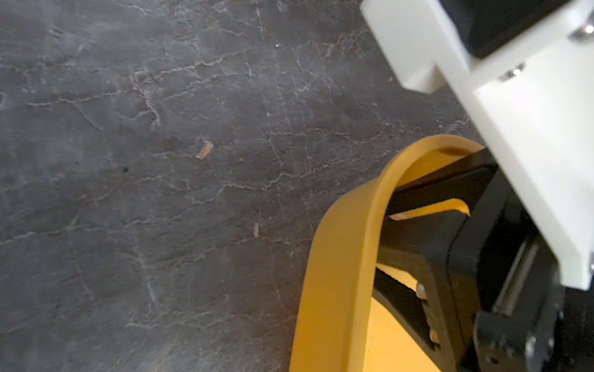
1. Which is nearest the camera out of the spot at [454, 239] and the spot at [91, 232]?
the spot at [454, 239]
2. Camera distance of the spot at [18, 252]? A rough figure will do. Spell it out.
fourteen centimetres
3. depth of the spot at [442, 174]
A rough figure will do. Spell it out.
sixteen centimetres
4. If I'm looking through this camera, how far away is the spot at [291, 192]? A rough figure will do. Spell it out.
nineteen centimetres
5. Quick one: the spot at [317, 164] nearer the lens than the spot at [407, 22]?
no
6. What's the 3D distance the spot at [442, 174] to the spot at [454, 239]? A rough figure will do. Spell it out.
five centimetres
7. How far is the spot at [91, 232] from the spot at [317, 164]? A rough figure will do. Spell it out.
ten centimetres
